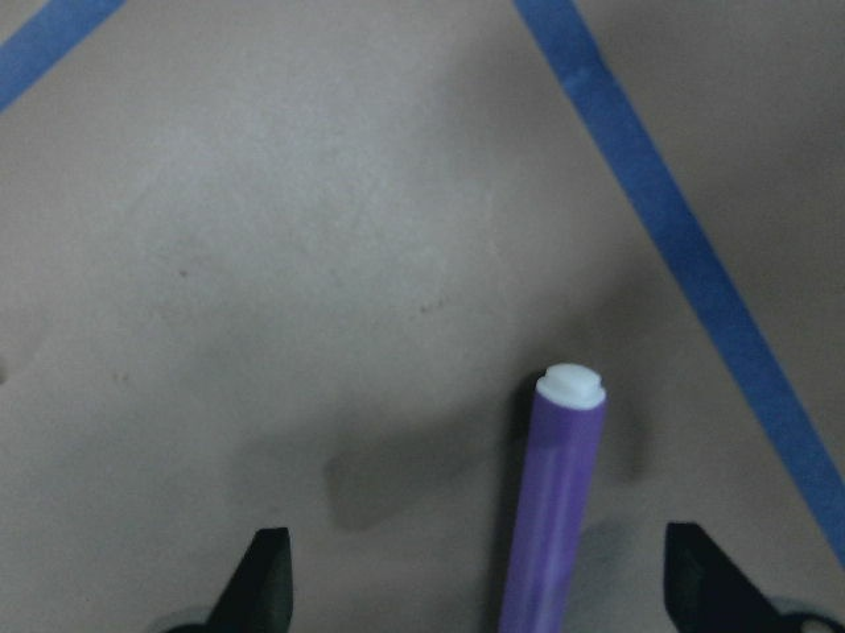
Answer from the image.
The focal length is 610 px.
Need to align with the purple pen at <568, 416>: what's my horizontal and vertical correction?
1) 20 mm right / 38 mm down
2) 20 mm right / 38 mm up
2
